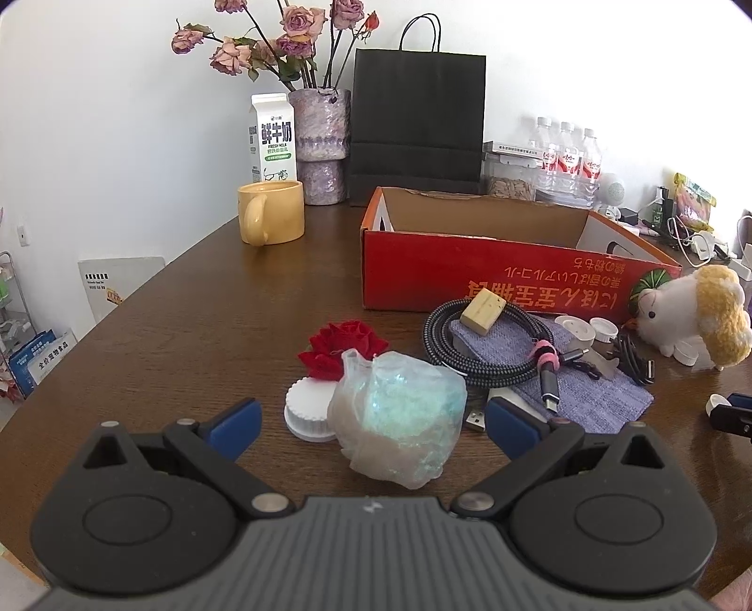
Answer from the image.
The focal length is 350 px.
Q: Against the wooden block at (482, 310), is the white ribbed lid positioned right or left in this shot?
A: left
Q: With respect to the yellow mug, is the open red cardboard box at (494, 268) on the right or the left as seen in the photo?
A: right
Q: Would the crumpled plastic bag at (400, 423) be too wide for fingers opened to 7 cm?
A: no
